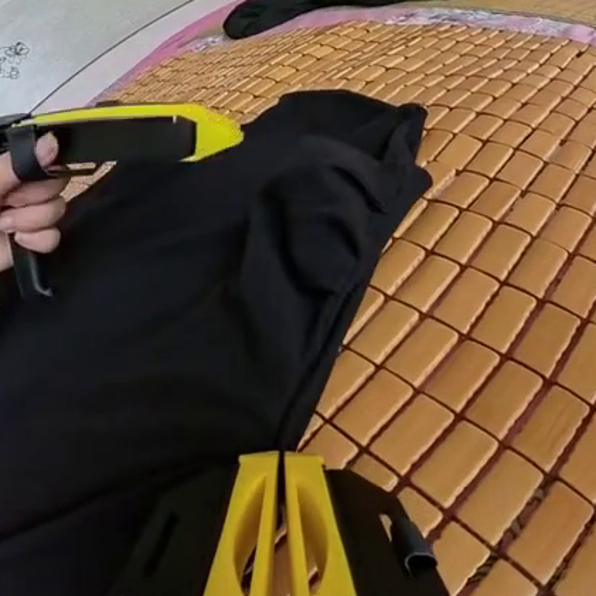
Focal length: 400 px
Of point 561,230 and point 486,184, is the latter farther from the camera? Yes.
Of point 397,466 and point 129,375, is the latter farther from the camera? Yes.
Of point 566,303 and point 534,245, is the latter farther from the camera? Yes.
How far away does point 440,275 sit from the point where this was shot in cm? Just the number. 22.0
